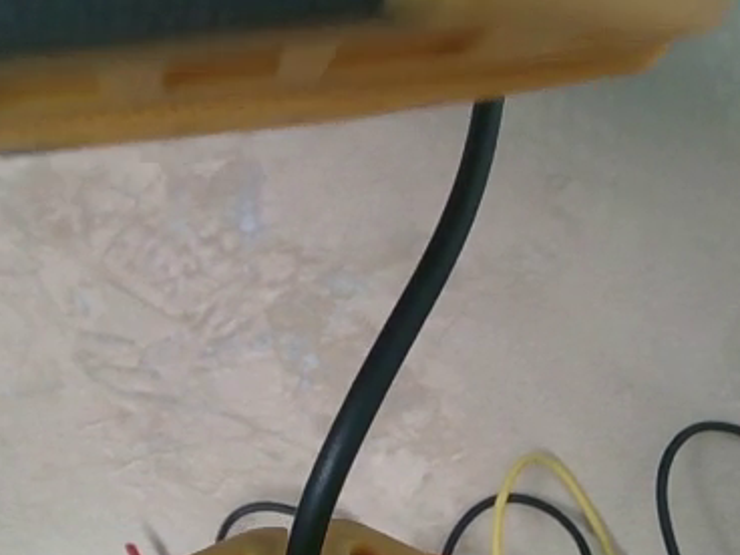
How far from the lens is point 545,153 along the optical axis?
1.040ft

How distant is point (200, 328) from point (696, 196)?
194mm

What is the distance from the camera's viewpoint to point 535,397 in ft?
0.933

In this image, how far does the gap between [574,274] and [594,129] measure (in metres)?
0.062

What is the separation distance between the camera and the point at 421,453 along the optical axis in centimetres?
28.1

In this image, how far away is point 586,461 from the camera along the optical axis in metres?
0.275

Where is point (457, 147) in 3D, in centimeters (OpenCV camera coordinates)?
(3.4, -5.2, 32.2)

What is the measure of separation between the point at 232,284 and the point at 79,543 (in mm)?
112

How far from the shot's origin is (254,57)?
0.038 meters

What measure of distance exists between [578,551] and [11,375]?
222 millimetres

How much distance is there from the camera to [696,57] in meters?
0.325

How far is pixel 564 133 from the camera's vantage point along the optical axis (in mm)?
320

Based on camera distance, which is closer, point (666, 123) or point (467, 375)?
point (467, 375)

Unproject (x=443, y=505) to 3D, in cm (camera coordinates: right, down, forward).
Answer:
(2.5, 7.8, 27.4)

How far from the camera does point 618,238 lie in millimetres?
302

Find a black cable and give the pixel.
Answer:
(395, 344)

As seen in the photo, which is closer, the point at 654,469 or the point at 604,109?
the point at 654,469

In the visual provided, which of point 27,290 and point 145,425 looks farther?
point 27,290
